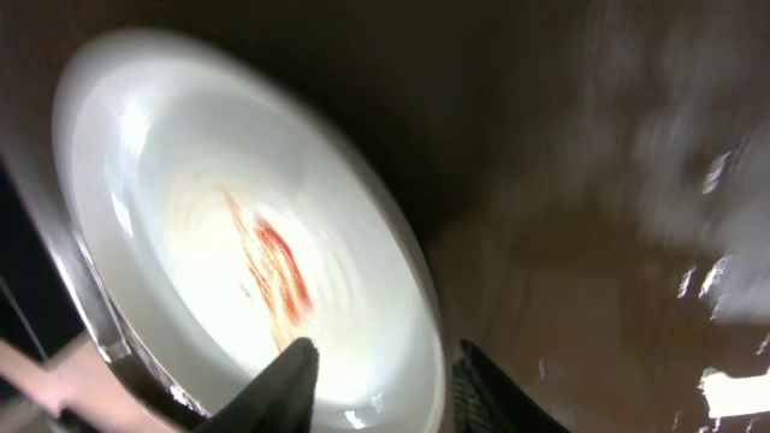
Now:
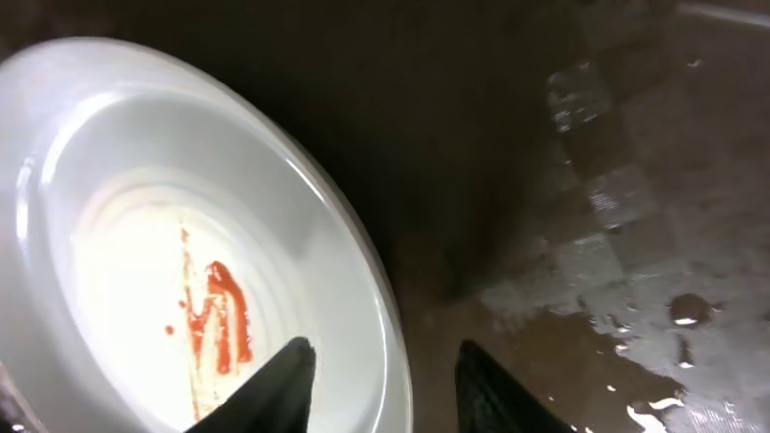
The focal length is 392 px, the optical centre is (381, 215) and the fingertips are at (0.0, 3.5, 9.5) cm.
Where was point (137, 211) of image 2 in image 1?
[200, 202]
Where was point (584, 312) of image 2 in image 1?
[591, 193]
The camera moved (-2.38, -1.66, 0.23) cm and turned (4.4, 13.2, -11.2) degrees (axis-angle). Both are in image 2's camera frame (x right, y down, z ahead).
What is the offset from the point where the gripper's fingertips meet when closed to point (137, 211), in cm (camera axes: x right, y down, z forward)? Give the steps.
Match in image 1: (200, 202)
Lens distortion: small
Corrected for the turn = (200, 202) rotated by (-4.4, -13.2, 11.2) degrees = (81, 183)
Parallax in x = 81 - 137 = -56 px
Pixels from centre = 81 - 381 = -300 px
Depth = (focal length × move right - pixels from centre × move ahead) / parallax = (392 × (-2.38) - (-300) × 0.23) / (-56) = (-932.96 - (-69)) / (-56) = -863.96 / (-56) = 15.4 cm
Right of the camera = (x - centre x) × depth / focal length = (137 - 381) × 15.4 / 392 = -9.6 cm
Down from the camera = (y - centre y) × depth / focal length = (211 - 215) × 15.4 / 392 = -0.2 cm
Offset = (right, down, depth) - fingertips = (-9.6, -0.2, 15.4) - (0.0, 3.5, 9.5) = (-9.6, -3.7, 5.9) cm
If I closed now, would that point be between the fingertips? no
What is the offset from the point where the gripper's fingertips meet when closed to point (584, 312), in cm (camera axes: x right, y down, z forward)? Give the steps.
Match in image 1: (591, 193)
Lens distortion: small
Corrected for the turn = (591, 193) rotated by (-4.4, -13.2, 11.2) degrees = (484, 253)
Parallax in x = 484 - 584 = -100 px
Pixels from centre = 484 - 381 = 103 px
Depth = (focal length × move right - pixels from centre × move ahead) / parallax = (392 × (-2.38) - 103 × 0.23) / (-100) = (-932.96 - 23.69) / (-100) = -956.65 / (-100) = 9.6 cm
Right of the camera = (x - centre x) × depth / focal length = (584 - 381) × 9.6 / 392 = 5.0 cm
Down from the camera = (y - centre y) × depth / focal length = (312 - 215) × 9.6 / 392 = 2.4 cm
Offset = (right, down, depth) - fingertips = (5.0, 2.4, 9.6) - (0.0, 3.5, 9.5) = (5.0, -1.1, 0.1) cm
If I closed now, would that point be between the fingertips? no
